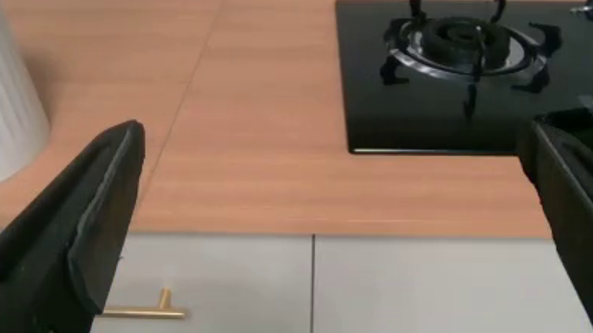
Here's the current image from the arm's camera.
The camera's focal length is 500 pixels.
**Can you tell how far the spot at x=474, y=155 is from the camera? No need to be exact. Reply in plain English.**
Measured from the camera, the spot at x=474, y=155 is 0.51 m away.

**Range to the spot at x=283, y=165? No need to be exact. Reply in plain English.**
In camera coordinates, the spot at x=283, y=165 has a depth of 0.49 m.

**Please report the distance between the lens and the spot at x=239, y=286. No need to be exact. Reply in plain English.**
Seen from the camera, the spot at x=239, y=286 lies at a depth of 0.56 m.

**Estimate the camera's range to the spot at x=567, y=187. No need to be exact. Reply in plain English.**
The distance between the lens and the spot at x=567, y=187 is 0.10 m.

